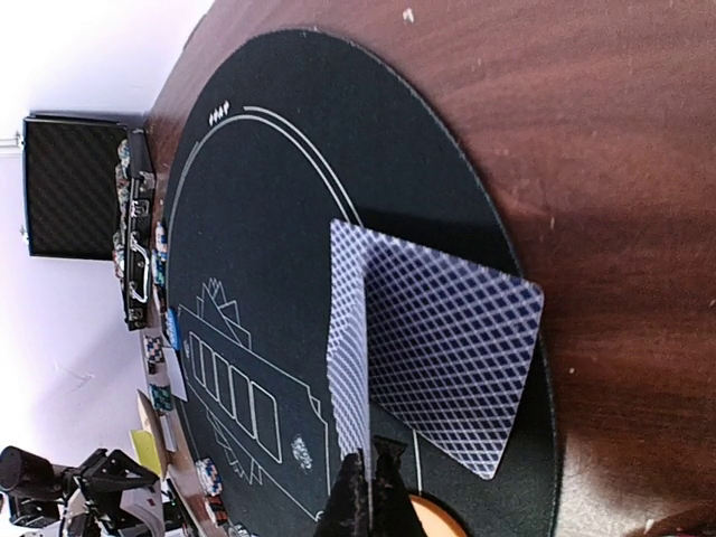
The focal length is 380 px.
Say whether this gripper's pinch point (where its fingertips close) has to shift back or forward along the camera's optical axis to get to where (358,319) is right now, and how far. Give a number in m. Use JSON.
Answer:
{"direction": "forward", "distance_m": 0.037}

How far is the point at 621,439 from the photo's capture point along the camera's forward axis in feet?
0.23

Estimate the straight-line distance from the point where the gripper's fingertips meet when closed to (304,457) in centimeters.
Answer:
10.3

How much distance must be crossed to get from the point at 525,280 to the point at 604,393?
0.116ft

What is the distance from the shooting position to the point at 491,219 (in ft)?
0.31

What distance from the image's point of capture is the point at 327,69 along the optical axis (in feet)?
0.48

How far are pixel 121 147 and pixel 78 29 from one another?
272 millimetres

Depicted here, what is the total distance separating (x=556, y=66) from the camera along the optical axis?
7.9cm

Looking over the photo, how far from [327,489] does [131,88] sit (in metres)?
0.59

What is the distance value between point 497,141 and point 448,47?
0.04 m

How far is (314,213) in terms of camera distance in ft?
0.52

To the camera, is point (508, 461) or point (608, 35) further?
point (508, 461)

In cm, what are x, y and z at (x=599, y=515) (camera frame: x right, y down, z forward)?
(6.3, 6.7, 7.2)

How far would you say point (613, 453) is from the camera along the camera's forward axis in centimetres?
7.2

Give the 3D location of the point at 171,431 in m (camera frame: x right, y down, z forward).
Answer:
(-0.308, 0.266, 0.518)

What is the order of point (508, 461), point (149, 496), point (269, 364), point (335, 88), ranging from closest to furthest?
point (508, 461) < point (335, 88) < point (269, 364) < point (149, 496)

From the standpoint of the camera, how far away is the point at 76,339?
25.94 inches

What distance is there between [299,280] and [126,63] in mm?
454

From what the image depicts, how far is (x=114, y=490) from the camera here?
0.31 meters

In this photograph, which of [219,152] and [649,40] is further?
[219,152]

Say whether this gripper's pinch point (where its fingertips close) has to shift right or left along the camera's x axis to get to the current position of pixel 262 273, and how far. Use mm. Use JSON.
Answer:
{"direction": "left", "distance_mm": 56}

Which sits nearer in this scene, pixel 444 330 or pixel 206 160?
pixel 444 330

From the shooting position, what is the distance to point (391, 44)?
121mm

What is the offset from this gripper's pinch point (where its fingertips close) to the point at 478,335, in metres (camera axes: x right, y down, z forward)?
(0.029, -0.036, 0.006)

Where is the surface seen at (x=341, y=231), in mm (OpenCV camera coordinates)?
(-8, -13, 139)

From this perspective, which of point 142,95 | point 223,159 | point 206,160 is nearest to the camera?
point 223,159

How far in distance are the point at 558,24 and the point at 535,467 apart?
0.12 m
